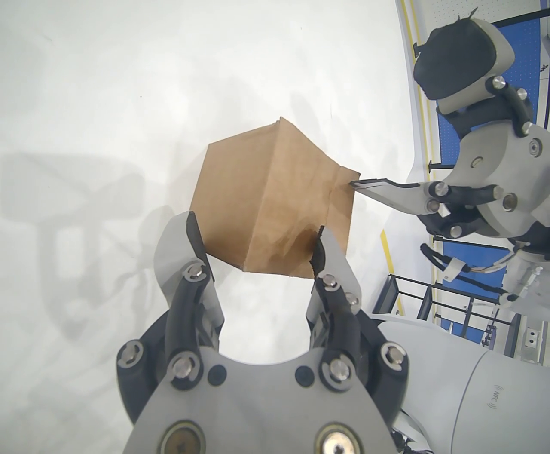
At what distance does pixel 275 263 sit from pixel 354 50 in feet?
1.142

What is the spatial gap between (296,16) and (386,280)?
2591 mm

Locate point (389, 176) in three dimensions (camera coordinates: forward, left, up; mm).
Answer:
(440, -277, 117)

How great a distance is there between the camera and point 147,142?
0.440 ft

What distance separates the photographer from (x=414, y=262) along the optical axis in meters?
3.025

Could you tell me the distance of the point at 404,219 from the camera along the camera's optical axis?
95.70 inches

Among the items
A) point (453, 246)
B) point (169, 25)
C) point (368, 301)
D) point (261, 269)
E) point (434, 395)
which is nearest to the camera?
point (261, 269)

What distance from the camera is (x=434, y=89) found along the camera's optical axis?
0.133 m

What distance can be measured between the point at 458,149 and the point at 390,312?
223.2 centimetres

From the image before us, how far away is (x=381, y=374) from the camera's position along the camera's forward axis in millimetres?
63

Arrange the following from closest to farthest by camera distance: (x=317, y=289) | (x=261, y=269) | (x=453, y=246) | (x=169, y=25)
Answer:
1. (x=317, y=289)
2. (x=261, y=269)
3. (x=169, y=25)
4. (x=453, y=246)

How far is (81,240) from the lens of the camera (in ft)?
0.388

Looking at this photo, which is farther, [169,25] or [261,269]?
[169,25]

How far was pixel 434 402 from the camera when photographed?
328 millimetres

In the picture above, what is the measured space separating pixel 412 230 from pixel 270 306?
3189 millimetres

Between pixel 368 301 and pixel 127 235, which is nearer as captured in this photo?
pixel 127 235

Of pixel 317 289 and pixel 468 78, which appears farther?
pixel 468 78

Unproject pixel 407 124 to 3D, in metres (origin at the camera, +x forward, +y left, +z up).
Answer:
(0.470, -0.343, 0.252)

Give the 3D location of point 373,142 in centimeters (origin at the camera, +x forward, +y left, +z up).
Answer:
(36.3, -19.9, 15.9)

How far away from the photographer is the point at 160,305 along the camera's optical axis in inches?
6.12

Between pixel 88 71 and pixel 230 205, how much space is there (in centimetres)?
11.2

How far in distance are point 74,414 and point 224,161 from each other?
0.200 metres

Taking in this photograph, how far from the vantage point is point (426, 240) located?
134.72 inches
